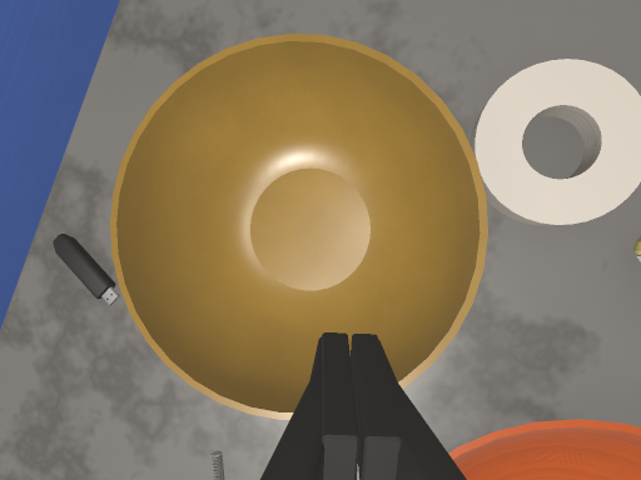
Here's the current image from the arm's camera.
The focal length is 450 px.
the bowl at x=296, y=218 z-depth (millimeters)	230
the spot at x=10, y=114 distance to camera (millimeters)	623
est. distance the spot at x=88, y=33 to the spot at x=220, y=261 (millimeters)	641
